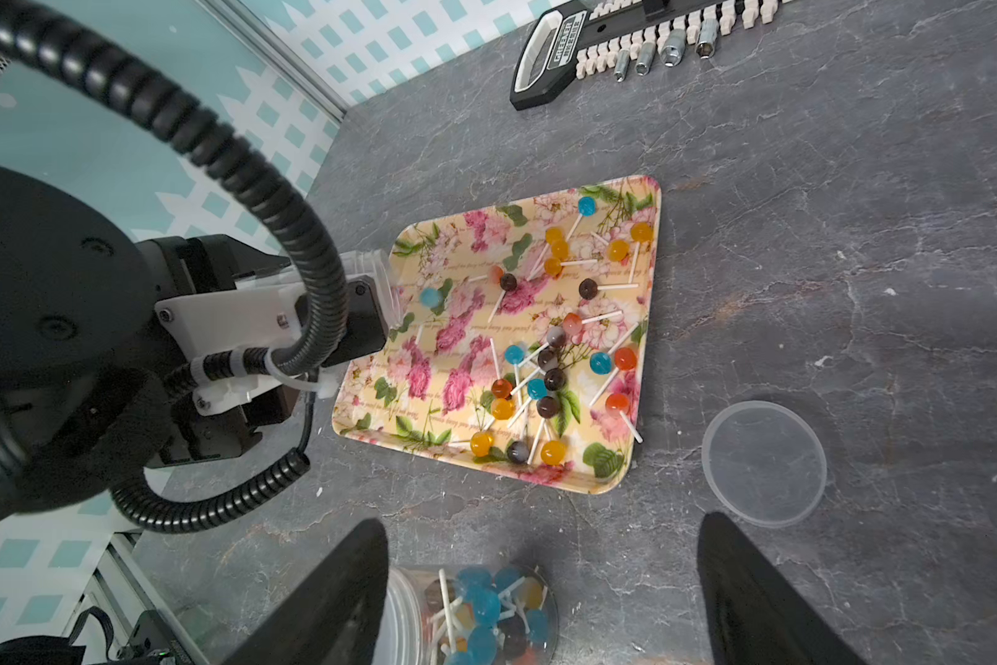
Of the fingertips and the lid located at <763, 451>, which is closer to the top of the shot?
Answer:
the lid located at <763, 451>
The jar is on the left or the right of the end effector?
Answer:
left
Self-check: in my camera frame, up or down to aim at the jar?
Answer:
down
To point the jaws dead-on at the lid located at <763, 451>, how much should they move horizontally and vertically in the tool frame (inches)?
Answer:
right by 4.5 inches, down by 2.6 inches
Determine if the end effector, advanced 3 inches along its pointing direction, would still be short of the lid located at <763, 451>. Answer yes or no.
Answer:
yes
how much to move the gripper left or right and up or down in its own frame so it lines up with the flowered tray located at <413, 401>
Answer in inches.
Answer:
left by 4.4 inches, down by 5.4 inches
